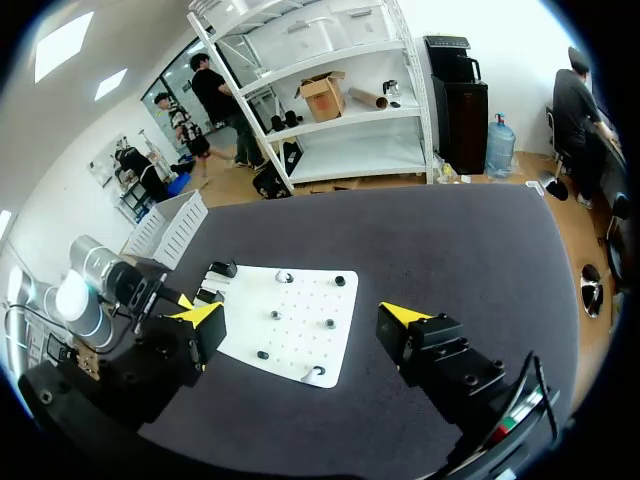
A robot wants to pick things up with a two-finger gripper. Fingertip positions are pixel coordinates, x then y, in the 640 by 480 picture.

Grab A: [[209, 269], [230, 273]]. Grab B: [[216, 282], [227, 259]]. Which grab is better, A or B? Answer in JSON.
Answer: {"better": "B", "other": "finger_hits_object"}

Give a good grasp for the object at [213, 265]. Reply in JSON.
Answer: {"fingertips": [[211, 274], [242, 269]]}

